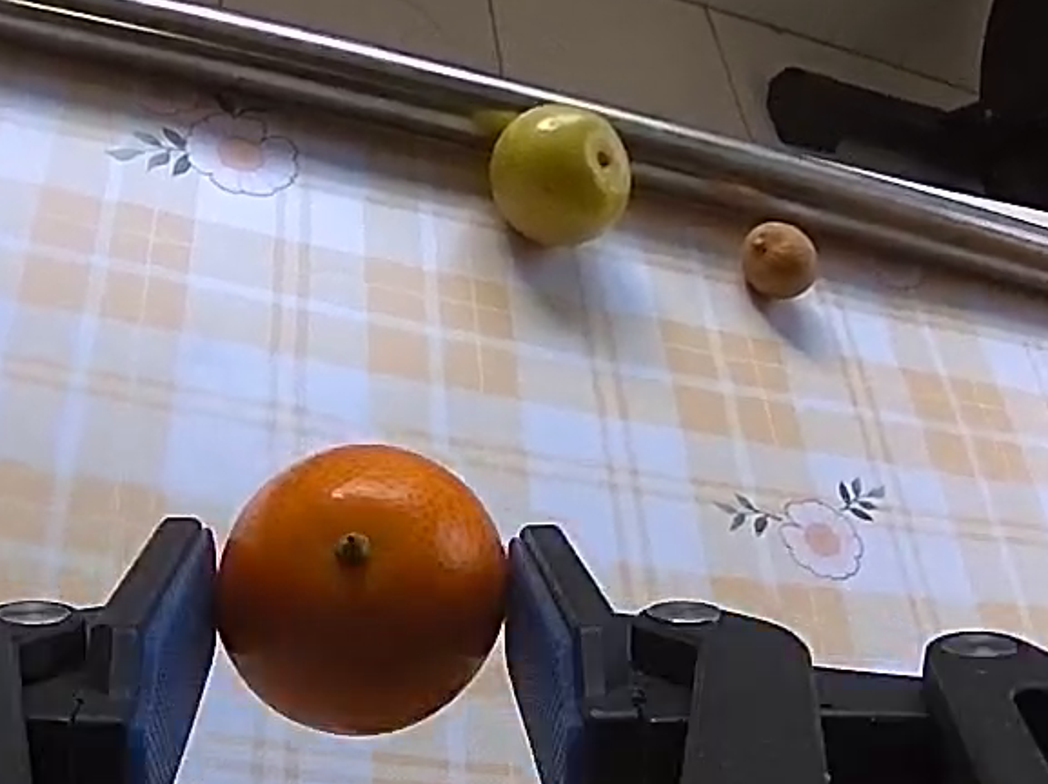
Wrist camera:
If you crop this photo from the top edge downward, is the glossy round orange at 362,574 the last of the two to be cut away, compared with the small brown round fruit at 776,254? yes
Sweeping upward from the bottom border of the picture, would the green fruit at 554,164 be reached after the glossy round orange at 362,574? yes
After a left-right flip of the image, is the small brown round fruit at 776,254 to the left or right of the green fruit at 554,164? left
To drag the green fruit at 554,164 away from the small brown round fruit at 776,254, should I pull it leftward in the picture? yes
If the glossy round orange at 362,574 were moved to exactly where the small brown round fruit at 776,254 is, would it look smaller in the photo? yes
